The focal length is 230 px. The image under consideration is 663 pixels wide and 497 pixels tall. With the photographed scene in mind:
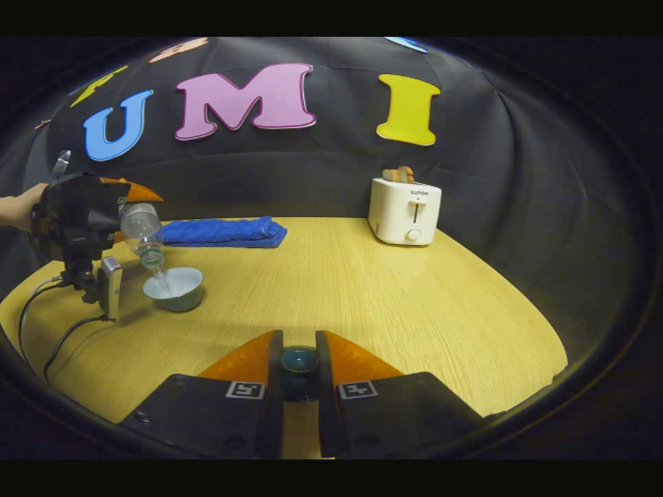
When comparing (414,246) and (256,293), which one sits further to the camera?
(414,246)

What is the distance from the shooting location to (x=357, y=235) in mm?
565

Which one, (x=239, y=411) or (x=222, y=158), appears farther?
(x=222, y=158)

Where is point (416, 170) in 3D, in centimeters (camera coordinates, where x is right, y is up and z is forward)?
(25.5, 26.0, 60.3)

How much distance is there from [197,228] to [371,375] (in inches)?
22.24

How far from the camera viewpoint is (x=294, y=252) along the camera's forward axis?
0.451 m

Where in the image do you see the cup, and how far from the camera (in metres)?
(175, 289), 0.257 metres

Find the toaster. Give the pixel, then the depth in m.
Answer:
[405, 210], 0.446 m

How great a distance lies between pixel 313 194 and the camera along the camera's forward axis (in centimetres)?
64.3

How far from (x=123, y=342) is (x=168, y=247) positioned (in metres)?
0.349

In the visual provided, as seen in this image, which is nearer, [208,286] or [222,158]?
[208,286]

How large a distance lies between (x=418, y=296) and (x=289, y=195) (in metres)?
0.478

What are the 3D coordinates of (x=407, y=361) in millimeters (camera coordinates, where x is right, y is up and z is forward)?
(85, -127, 198)

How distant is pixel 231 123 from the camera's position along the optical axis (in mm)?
473

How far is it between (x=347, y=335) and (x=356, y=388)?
0.578 ft

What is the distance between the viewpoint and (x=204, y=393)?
0.055 m

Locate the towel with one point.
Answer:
(224, 230)

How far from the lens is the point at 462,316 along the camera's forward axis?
26.8 cm

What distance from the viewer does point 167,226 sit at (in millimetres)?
515

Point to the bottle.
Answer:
[143, 238]

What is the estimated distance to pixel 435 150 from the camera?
1.825ft

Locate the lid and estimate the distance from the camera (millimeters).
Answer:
(300,359), 106 millimeters
